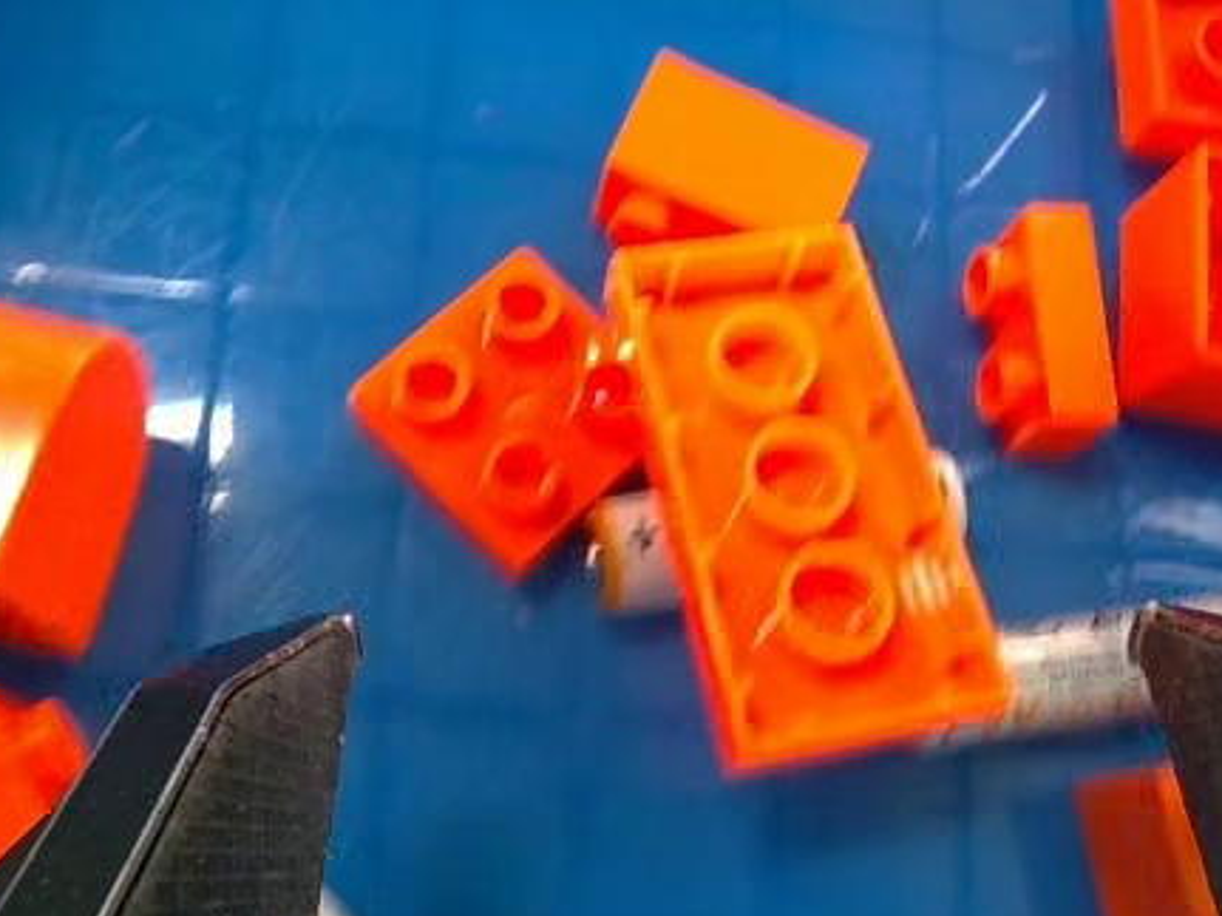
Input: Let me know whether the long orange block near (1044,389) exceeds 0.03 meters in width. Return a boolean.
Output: False
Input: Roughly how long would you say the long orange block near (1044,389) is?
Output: 0.034 meters.
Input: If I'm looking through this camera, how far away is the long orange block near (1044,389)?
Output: 0.146 meters.
